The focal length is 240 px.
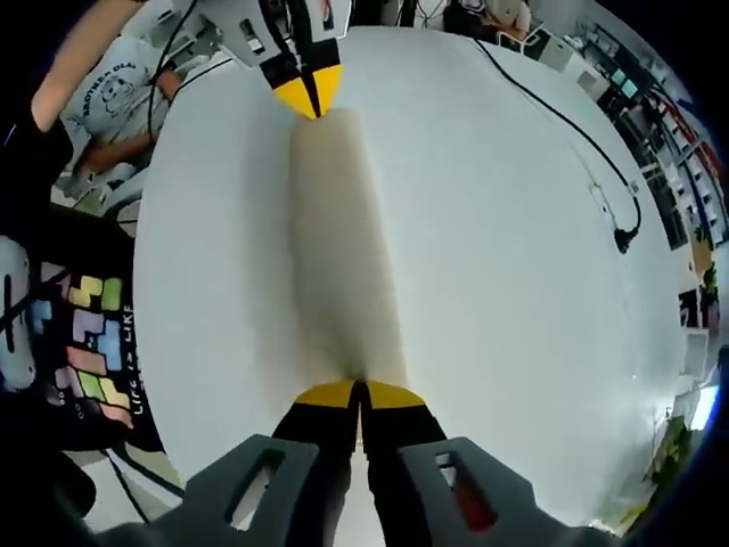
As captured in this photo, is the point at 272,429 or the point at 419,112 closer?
the point at 272,429

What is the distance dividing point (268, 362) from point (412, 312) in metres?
0.104

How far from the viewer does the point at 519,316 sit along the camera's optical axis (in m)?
0.161

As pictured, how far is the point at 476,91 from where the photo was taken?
23.2cm

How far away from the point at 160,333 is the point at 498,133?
394mm

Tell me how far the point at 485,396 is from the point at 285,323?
0.156 metres

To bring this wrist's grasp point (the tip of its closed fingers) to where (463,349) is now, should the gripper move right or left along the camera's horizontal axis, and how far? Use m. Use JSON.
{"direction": "right", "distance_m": 0.061}

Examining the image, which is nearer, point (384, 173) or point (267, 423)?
point (267, 423)

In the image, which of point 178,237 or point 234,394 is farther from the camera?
point 178,237

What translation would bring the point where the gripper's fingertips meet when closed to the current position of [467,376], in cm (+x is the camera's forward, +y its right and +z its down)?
(2.1, 6.5, 2.0)

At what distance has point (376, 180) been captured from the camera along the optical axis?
182mm

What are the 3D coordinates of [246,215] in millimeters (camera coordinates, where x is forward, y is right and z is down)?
(170, -90, -44)

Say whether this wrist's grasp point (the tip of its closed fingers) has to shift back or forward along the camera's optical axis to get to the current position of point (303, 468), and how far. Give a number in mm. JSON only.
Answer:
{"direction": "back", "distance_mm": 84}

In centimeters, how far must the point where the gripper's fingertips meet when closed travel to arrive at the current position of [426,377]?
4.2

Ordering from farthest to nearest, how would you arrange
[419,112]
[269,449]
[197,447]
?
[419,112] → [197,447] → [269,449]

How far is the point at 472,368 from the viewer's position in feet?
0.494

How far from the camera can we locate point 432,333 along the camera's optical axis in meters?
0.156

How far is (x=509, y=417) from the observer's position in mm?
141

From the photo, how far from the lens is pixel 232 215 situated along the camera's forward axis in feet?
0.555

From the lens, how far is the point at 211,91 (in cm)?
21.6

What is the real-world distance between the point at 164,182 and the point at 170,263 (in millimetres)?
100

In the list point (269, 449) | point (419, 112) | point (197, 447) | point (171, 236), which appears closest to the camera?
point (269, 449)

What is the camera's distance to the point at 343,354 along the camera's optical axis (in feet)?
0.408

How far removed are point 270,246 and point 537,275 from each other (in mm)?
222

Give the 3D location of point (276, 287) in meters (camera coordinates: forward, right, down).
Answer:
(0.158, -0.059, 0.011)

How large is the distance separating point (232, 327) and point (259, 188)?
0.111 metres

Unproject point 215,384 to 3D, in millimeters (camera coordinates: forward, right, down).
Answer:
(138, -106, 82)
